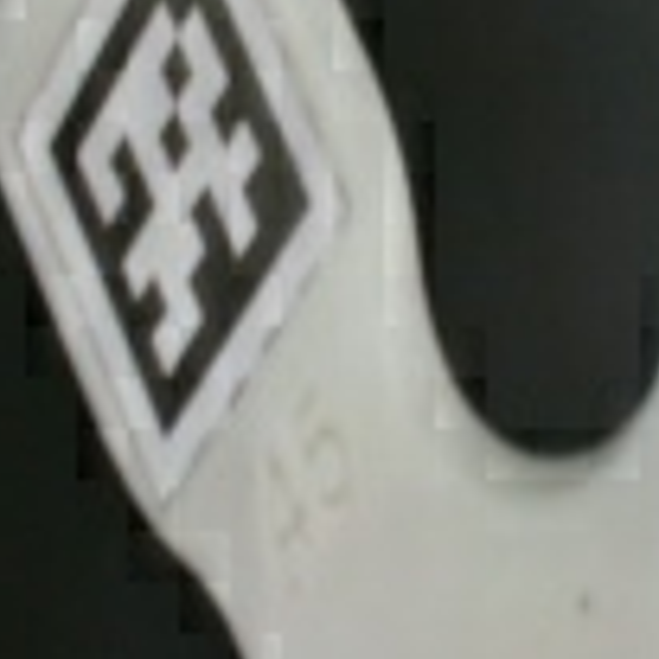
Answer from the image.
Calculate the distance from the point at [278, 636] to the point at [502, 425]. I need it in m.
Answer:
0.023 m
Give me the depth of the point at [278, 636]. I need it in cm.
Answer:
9.1 cm
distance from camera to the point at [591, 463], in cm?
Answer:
8.1 cm
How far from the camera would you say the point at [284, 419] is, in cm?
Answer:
9.0 cm
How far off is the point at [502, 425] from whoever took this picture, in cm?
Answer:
8.9 cm
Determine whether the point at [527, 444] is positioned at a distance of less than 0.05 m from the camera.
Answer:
No
